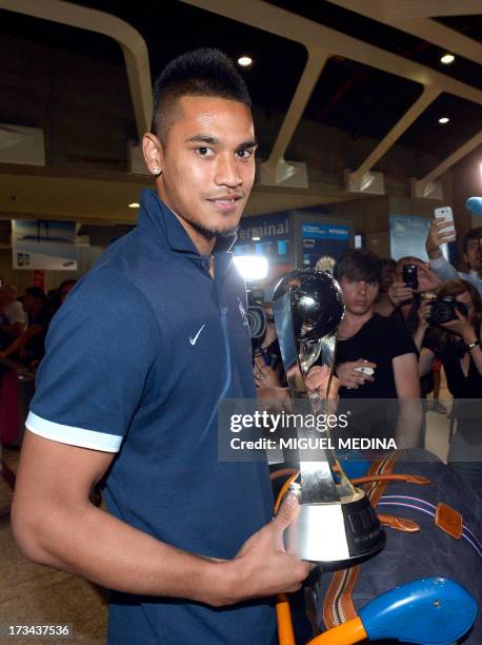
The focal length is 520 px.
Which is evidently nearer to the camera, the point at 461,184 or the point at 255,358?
the point at 255,358

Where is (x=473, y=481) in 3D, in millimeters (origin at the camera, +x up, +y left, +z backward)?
(-579, -848, -1887)

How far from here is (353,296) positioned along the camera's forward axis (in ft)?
7.70

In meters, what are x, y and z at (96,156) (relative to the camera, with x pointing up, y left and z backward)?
(2.55, 2.23, -7.95)

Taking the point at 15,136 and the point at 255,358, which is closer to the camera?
the point at 255,358

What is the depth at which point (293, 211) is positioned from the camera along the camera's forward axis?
10875 millimetres

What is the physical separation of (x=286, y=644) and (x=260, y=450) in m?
0.32

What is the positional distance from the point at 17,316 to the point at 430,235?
4.75m

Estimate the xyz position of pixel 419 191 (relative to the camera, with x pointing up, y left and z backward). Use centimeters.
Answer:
(307, -418, -1210)

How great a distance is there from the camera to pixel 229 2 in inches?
227

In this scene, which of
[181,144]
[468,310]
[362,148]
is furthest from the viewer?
[362,148]

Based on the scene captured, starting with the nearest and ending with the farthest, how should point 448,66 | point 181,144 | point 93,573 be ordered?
1. point 93,573
2. point 181,144
3. point 448,66

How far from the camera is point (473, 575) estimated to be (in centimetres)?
83

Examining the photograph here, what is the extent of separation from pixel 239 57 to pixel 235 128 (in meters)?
7.76

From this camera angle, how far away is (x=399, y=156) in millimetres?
12086

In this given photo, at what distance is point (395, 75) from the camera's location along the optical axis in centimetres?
831

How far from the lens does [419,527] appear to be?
839 millimetres

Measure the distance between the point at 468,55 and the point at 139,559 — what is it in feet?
28.0

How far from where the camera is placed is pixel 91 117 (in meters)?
7.95

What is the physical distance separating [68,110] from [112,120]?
683 millimetres

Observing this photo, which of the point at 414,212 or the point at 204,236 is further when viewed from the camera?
the point at 414,212

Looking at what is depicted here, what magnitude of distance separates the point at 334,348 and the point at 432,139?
41.2ft

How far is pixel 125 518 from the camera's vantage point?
2.72 feet
